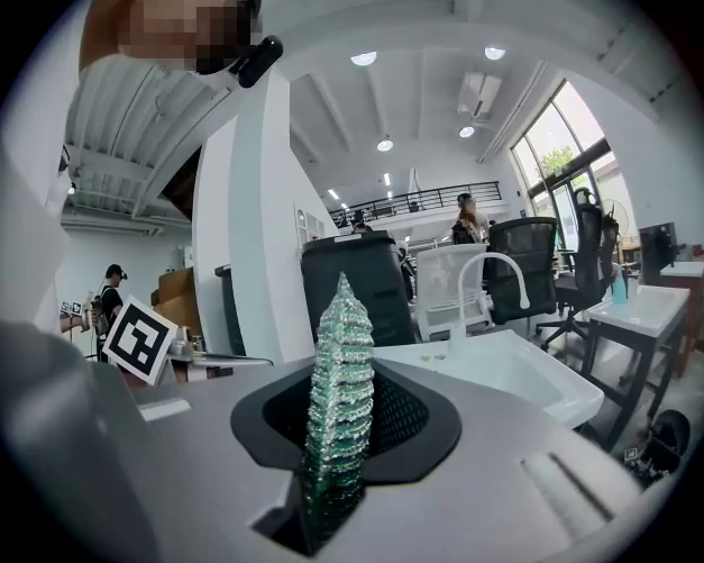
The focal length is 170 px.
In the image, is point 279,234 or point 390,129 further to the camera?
point 390,129

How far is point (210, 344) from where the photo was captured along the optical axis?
3.448 feet

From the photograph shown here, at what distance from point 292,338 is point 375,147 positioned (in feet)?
21.42

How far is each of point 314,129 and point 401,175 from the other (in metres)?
3.37

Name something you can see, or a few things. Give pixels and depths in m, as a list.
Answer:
- green scrubber (338, 375): 0.069 m

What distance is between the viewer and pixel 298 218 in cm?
206.8

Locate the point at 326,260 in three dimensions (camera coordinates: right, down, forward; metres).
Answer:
(-0.130, -0.107, 0.841)

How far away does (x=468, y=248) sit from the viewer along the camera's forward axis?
81.1 cm

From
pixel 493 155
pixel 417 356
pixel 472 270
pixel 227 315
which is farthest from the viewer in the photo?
pixel 493 155

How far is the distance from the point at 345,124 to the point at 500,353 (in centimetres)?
618.9

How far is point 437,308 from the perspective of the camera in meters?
0.95

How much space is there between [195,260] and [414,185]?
6.59 m

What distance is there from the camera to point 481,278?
0.91 metres

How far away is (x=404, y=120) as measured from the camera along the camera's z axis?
12.367 ft

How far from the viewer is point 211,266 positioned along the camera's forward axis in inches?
45.17

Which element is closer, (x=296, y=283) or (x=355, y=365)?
(x=355, y=365)

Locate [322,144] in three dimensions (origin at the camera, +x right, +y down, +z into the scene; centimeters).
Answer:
(-101.4, -468.0, 476.4)

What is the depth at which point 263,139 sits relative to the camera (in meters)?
0.56
